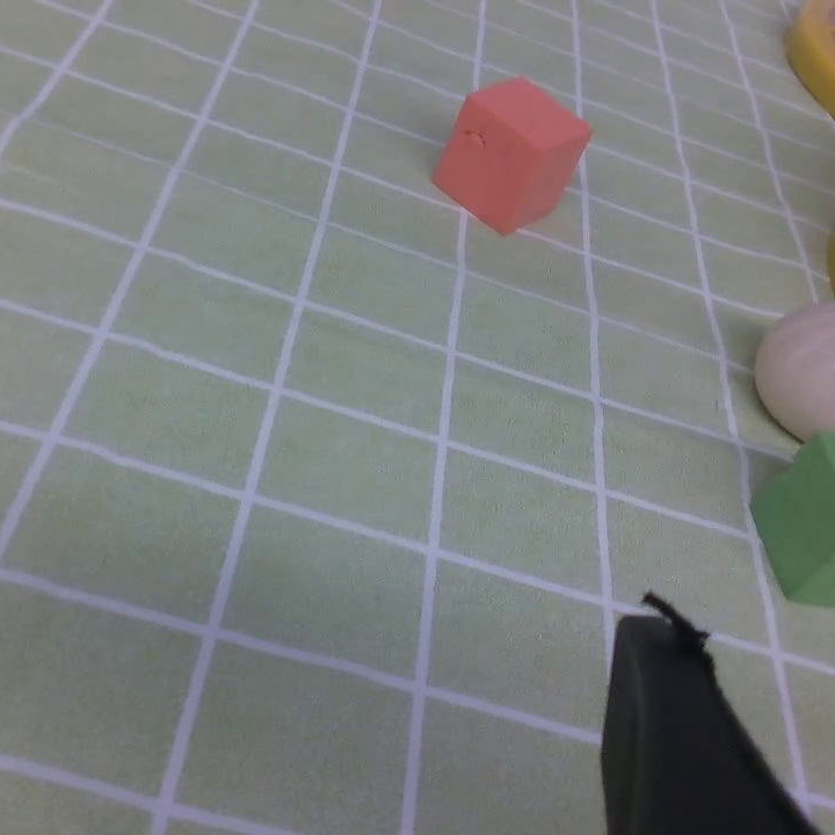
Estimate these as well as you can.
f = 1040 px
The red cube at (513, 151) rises 1.4 in from the table.
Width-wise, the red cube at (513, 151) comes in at 1.8 in.
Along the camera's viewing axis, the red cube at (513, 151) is 13.7 in out.
